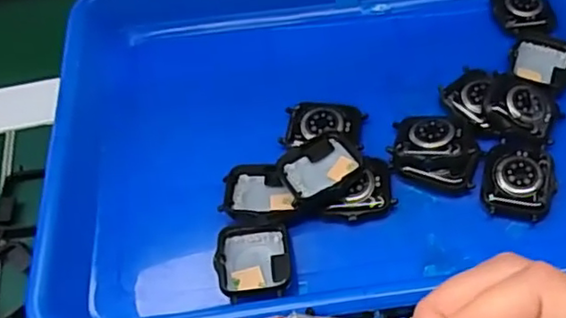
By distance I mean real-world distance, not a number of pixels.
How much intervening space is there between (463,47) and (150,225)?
0.706ft

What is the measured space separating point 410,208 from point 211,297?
11.4cm

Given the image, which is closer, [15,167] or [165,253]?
[165,253]

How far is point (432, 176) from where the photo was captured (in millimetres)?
324

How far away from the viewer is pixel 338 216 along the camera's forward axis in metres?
0.324

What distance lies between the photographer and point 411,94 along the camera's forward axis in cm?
36.3

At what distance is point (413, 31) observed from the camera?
1.289 ft

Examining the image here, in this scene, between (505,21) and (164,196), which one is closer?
(164,196)

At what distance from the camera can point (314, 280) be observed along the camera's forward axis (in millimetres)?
302

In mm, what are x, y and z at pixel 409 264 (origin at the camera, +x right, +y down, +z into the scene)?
(65, 54, 304)

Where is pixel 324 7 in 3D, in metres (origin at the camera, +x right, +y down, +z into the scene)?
(0.030, -0.103, 0.422)

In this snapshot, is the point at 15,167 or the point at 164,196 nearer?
the point at 164,196

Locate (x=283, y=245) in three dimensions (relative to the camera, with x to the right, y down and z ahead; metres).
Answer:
(0.002, 0.045, 0.320)

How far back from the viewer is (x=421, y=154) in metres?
0.321

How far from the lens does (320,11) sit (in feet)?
1.386

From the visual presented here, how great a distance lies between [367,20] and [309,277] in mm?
192

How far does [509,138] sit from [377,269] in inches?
4.19

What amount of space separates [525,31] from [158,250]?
258 millimetres

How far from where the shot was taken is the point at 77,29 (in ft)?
1.303

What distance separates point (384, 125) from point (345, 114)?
0.023 metres

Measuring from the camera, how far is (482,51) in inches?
14.60
